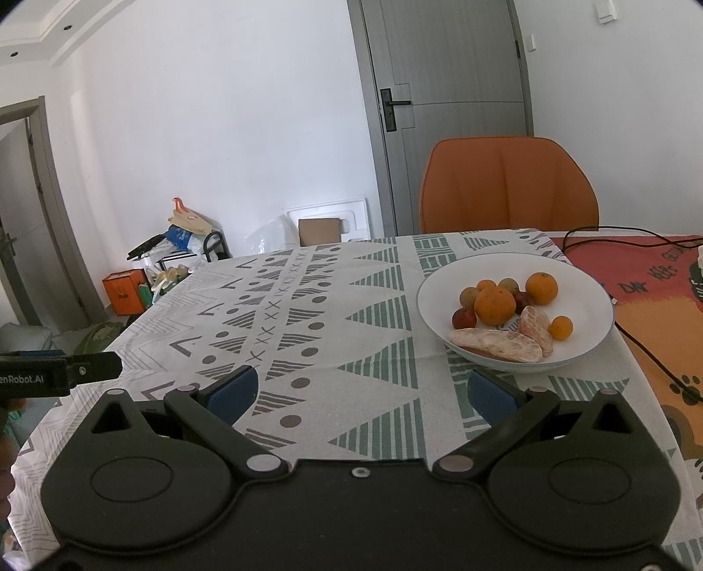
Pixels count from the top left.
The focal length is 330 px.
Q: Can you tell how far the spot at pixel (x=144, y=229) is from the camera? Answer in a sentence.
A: The camera is separated from the spot at pixel (x=144, y=229) by 202 cm.
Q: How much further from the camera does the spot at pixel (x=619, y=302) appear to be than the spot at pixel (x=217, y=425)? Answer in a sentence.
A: Seen from the camera, the spot at pixel (x=619, y=302) lies further off than the spot at pixel (x=217, y=425) by about 26 cm.
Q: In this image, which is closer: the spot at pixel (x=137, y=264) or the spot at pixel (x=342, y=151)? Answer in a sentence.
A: Of the spot at pixel (x=137, y=264) and the spot at pixel (x=342, y=151), nearest the camera position is the spot at pixel (x=342, y=151).
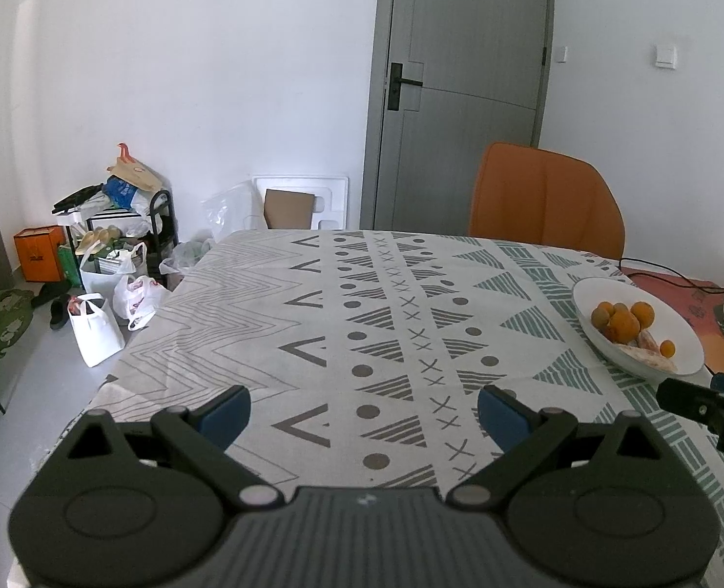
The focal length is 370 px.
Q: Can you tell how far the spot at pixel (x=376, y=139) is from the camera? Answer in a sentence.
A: The camera is separated from the spot at pixel (x=376, y=139) by 163 cm.
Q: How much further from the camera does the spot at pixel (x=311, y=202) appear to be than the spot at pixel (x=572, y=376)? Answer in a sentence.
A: Seen from the camera, the spot at pixel (x=311, y=202) lies further off than the spot at pixel (x=572, y=376) by about 141 cm.
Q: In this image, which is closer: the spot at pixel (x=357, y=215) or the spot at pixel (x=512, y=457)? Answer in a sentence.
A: Of the spot at pixel (x=357, y=215) and the spot at pixel (x=512, y=457), nearest the camera position is the spot at pixel (x=512, y=457).
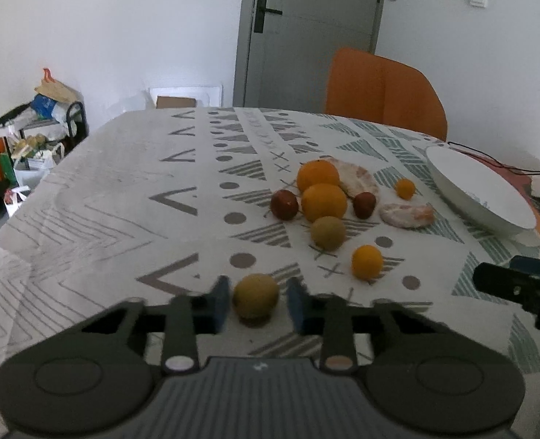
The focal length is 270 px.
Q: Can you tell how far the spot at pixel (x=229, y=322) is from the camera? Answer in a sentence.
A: The camera is separated from the spot at pixel (x=229, y=322) by 15 cm.
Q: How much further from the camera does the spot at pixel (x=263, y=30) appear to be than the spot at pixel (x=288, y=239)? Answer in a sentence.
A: Seen from the camera, the spot at pixel (x=263, y=30) lies further off than the spot at pixel (x=288, y=239) by about 112 cm.
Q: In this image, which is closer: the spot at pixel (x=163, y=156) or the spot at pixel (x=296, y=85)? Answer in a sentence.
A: Of the spot at pixel (x=163, y=156) and the spot at pixel (x=296, y=85), nearest the camera position is the spot at pixel (x=163, y=156).
